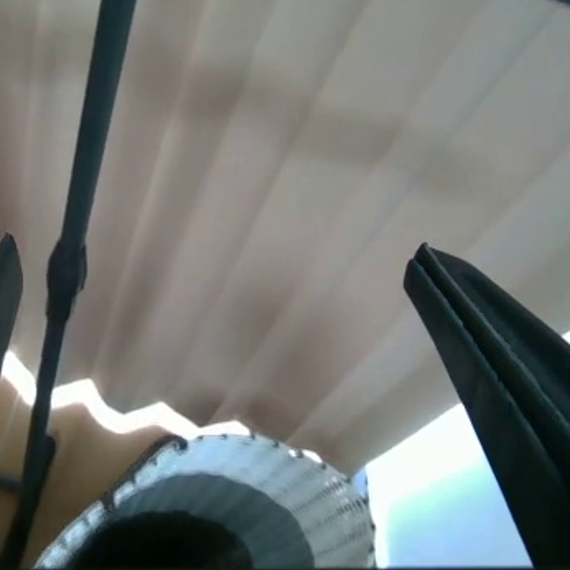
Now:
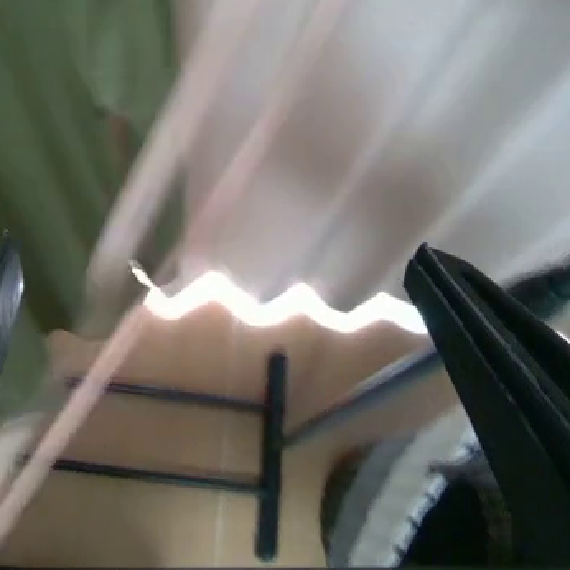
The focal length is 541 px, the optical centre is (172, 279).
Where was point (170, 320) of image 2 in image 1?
out of view
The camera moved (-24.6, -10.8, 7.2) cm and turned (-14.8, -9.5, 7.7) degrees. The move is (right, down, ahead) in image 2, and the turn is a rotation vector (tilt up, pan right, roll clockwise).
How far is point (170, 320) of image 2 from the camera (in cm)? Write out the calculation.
Match in image 1: out of view, so can't triangulate
Estimated depth ≈ 109.3 cm
